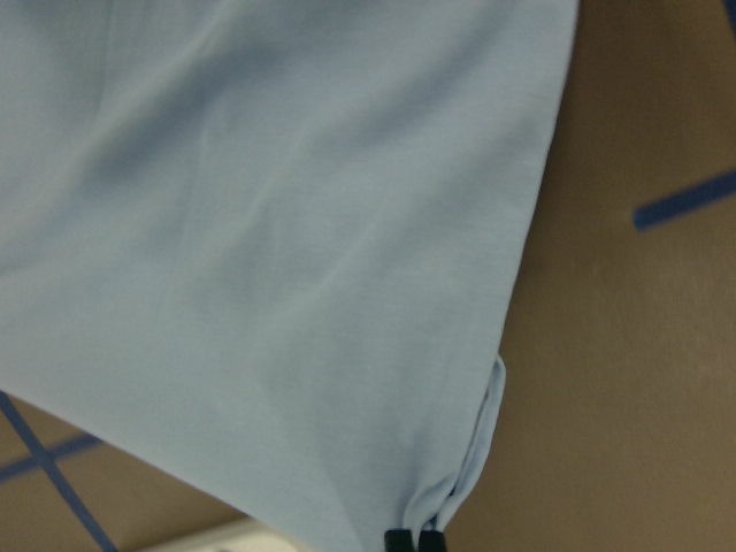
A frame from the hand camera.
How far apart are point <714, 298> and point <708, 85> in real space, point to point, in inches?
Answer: 3.3 inches
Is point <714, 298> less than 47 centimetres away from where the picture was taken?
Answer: yes
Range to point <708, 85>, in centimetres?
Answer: 19.0 centimetres
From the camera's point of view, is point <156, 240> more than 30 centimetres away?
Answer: no
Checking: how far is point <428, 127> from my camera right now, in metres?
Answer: 0.205 metres
